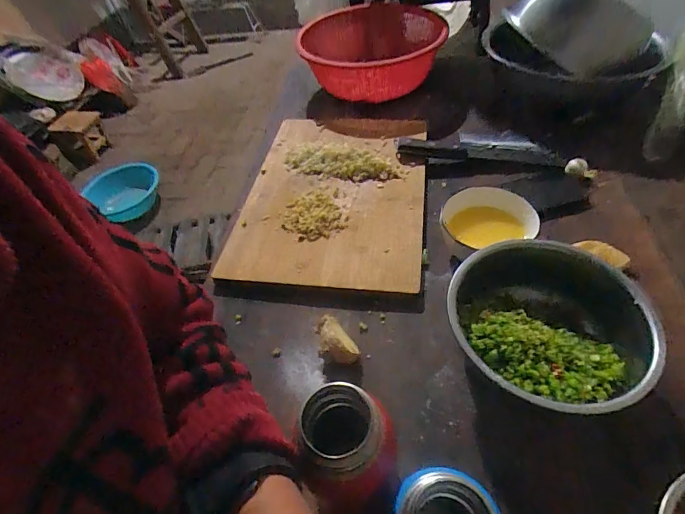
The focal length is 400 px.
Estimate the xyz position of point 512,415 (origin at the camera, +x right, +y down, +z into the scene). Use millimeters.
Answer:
(177, 164, 415)

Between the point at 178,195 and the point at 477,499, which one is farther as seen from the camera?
the point at 178,195

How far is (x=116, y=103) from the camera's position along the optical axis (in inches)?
95.27

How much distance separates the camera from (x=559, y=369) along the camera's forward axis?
1.319 feet

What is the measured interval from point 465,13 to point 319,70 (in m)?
0.65

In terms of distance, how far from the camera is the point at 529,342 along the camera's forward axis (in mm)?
418

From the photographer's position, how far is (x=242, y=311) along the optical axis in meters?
0.54

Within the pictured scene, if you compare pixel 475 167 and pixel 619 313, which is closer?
pixel 619 313

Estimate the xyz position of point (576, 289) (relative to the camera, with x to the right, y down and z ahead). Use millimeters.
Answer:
(269, 37, 459)

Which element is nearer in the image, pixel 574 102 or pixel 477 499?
pixel 477 499

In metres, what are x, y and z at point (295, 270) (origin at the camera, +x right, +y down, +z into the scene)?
(-0.066, 0.019, 0.563)

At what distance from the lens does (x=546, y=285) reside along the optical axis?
468mm

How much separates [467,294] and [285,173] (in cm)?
37.8

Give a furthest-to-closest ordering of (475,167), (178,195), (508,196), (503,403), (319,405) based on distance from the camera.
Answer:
(178,195) → (475,167) → (508,196) → (503,403) → (319,405)

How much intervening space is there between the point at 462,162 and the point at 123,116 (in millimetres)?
2377

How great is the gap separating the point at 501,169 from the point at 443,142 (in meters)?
0.11

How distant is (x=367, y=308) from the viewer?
52.1cm

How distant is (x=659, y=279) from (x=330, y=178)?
19.34 inches

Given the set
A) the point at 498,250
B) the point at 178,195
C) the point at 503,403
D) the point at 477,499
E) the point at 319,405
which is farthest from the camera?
the point at 178,195

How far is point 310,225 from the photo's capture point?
600mm

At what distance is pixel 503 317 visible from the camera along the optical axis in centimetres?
44.7

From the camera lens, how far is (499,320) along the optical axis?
17.46 inches

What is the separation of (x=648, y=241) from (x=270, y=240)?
0.54 m
